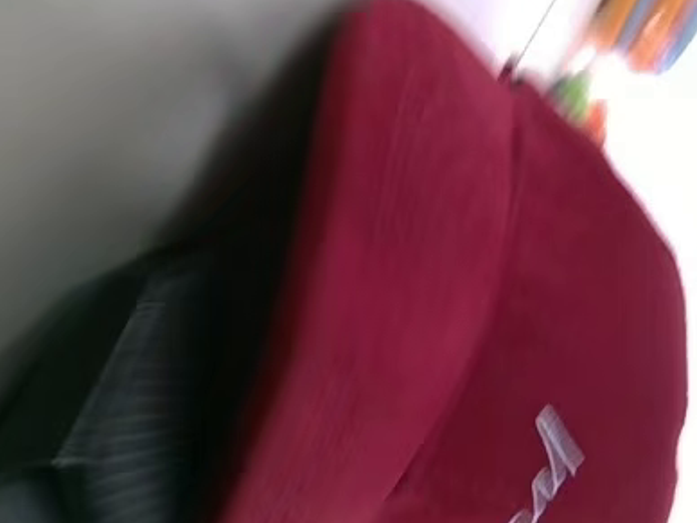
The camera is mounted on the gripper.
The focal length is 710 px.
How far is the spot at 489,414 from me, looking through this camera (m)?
around 0.138 metres

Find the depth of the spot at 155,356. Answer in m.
around 0.069 metres

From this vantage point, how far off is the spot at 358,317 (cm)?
around 8.2 centimetres

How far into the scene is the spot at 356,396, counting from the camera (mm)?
around 85 millimetres

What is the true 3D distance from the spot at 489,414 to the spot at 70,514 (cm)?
around 9.1 centimetres

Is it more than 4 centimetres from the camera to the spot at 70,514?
yes

